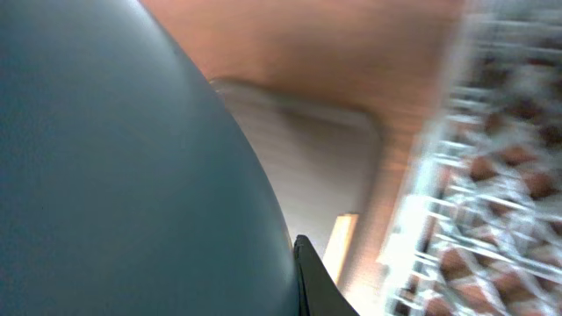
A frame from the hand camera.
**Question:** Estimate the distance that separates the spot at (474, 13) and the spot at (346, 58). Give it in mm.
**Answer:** roughly 154 mm

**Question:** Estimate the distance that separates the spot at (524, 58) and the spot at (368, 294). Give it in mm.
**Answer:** roughly 317 mm

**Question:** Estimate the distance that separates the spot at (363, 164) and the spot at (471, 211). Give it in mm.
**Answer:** roughly 124 mm

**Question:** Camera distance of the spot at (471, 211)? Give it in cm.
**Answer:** Looks like 30.4 cm.

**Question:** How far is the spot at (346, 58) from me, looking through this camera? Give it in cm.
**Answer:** 39.3 cm from the camera.

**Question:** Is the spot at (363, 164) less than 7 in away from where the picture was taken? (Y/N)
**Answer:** N

